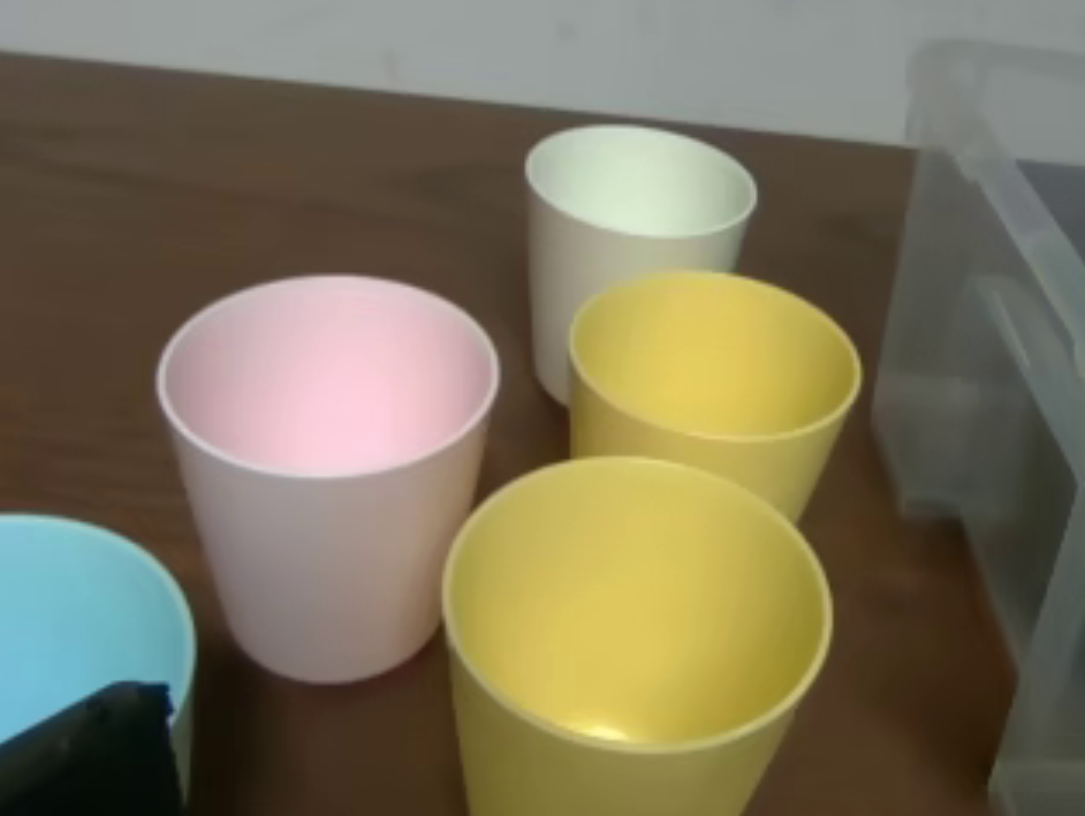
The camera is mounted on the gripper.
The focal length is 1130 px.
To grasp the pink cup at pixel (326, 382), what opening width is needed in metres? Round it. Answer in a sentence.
My estimate is 0.07 m.

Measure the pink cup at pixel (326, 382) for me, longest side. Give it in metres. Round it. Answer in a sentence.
I'd say 0.10 m.

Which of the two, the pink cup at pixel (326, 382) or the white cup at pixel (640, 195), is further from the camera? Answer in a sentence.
The white cup is more distant.

